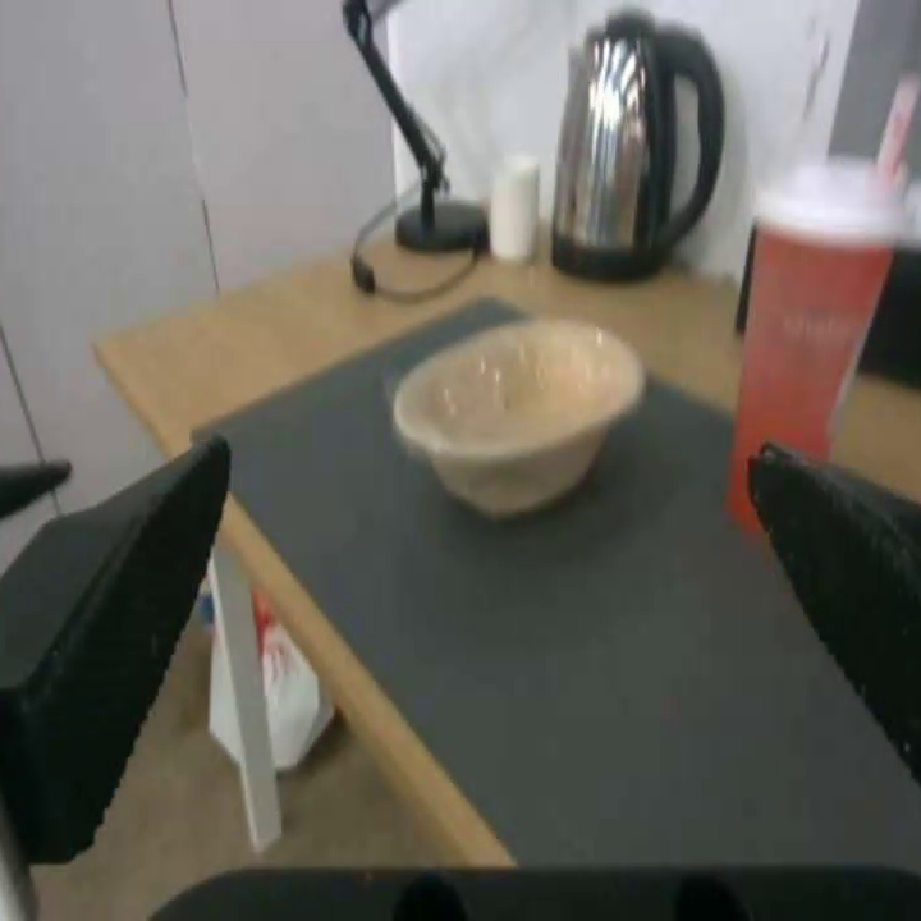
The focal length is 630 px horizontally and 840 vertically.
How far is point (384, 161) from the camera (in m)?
1.386
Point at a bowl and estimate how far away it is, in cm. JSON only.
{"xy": [518, 411], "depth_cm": 54.4}
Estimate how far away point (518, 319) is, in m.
0.745
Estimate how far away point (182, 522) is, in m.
0.101
